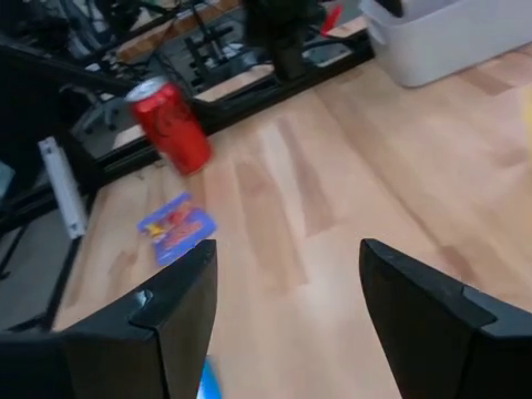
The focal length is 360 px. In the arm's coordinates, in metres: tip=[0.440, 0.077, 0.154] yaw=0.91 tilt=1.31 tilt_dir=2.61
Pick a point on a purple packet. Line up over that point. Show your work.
Purple packet: pixel (178, 225)
Where the gripper would land: below the image
Error right in the image ≈ -0.179 m
Error up in the image ≈ 0.232 m
Image right, in the arm's axes = (cos(yaw), sin(yaw)) = (cos(0.91), sin(0.91)) = (0.614, 0.790)
Image up, in the arm's axes = (-sin(yaw), cos(yaw)) = (-0.790, 0.614)
Move = error right × image right + error up × image up = -0.179 × (0.614, 0.790) + 0.232 × (-0.790, 0.614) = (-0.293, 0.001) m
New position = tip + move = (0.440, 0.077) + (-0.293, 0.001) = (0.147, 0.078) m
Length of the move = √((-0.293)² + 0.001²) = 0.293 m
Lined up before the move (within 0.02 m)? 0.293 ≥ 0.02, so no
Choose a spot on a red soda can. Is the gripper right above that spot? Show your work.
Red soda can: pixel (173, 132)
Where the gripper would land: below the image
Error right in the image ≈ -0.165 m
Error up in the image ≈ 0.328 m
Image right, in the arm's axes = (cos(yaw), sin(yaw)) = (cos(0.91), sin(0.91)) = (0.614, 0.790)
Image up, in the arm's axes = (-sin(yaw), cos(yaw)) = (-0.790, 0.614)
Move = error right × image right + error up × image up = -0.165 × (0.614, 0.790) + 0.328 × (-0.790, 0.614) = (-0.360, 0.071) m
New position = tip + move = (0.440, 0.077) + (-0.360, 0.071) = (0.080, 0.148) m
Length of the move = √((-0.360)² + 0.071²) = 0.367 m
Lined up (within 0.02 m)? 0.367 ≥ 0.02, so no
